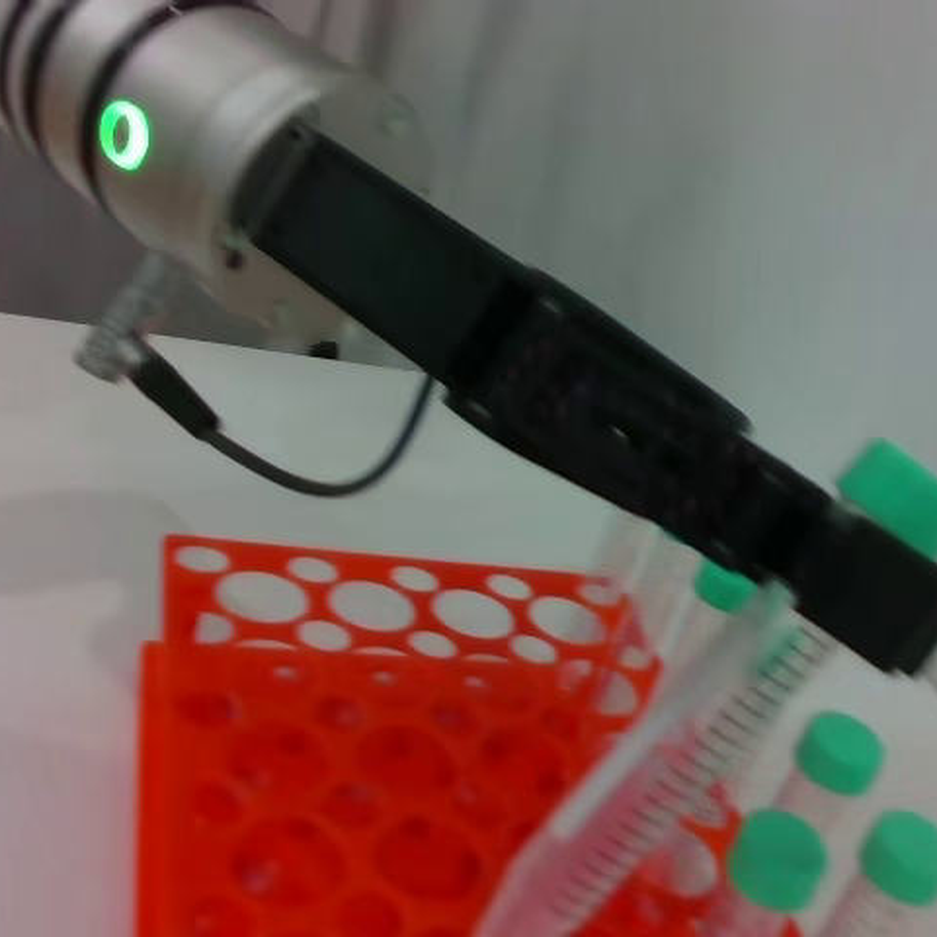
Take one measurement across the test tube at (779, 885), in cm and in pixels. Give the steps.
True size ≈ 1.9 cm
Edge pixels: (728, 867), (813, 898)
Apparent size = √((813 − 728)² + (898 − 867)²) = 90 px
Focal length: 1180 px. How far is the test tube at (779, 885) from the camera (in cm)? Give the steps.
Depth = focal length × true size / apparent size = 1180 × 1.9 / 90 = 24.9 cm
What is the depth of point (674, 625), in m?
0.398
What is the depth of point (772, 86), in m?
0.731
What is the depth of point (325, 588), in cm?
39.4
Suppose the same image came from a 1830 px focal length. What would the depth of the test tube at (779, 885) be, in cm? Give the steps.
Depth = focal length × true size / apparent size = 1830 × 1.9 / 90 = 38.6 cm
